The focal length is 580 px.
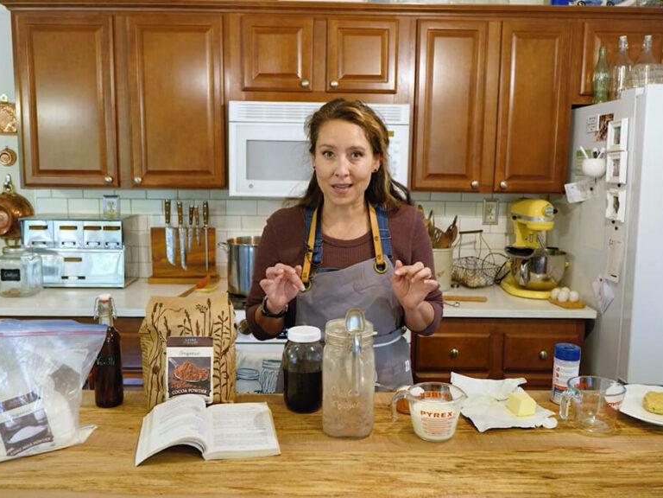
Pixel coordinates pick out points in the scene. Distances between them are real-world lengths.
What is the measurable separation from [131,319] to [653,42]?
8.96ft

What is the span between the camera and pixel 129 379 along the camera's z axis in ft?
8.42

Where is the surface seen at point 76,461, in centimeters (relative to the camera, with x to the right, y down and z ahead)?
(-48, 40, 107)

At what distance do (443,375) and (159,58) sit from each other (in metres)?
1.99

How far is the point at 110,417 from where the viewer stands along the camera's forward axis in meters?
1.26

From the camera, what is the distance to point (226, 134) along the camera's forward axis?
2.80 metres

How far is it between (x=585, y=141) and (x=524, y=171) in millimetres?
300

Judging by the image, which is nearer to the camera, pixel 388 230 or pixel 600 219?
pixel 388 230

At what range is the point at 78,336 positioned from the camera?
3.79ft

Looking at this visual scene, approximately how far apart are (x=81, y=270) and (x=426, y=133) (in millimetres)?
1824

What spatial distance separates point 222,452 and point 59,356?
379 millimetres

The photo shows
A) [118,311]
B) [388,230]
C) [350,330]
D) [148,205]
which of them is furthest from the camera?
[148,205]

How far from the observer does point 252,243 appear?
3.02m

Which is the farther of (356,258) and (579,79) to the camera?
(579,79)

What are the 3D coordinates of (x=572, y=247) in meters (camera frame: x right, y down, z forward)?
(1.19, -0.01, 2.88)

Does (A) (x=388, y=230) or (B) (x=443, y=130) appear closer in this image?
(A) (x=388, y=230)

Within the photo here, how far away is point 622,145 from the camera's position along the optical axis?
7.70 feet

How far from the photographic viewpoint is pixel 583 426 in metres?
1.24

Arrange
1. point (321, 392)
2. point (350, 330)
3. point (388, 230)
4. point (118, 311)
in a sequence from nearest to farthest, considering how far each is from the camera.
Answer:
point (350, 330), point (321, 392), point (388, 230), point (118, 311)

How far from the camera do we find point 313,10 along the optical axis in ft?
8.80

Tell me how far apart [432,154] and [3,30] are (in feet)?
7.51

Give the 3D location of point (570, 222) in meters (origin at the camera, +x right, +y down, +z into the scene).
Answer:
(1.19, -0.13, 2.91)

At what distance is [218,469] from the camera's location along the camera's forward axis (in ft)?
3.45
